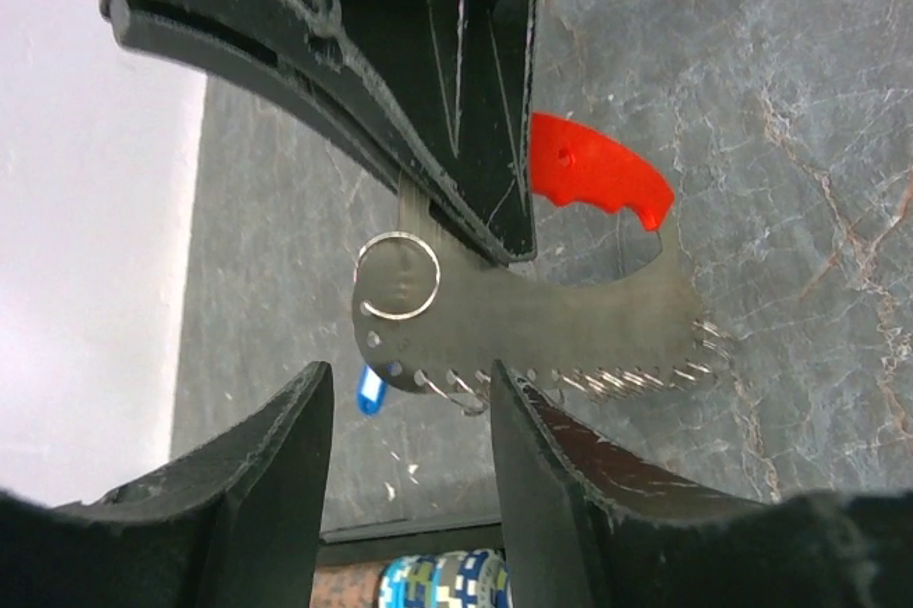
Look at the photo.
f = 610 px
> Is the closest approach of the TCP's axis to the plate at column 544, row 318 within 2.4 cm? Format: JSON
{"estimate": false}
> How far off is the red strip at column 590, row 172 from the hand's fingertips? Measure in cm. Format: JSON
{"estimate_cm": 9.9}
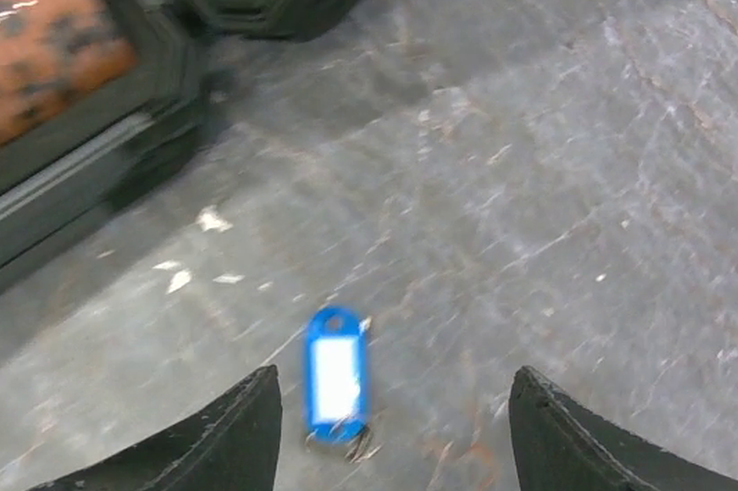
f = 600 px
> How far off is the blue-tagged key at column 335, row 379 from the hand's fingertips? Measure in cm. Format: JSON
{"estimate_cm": 7.1}
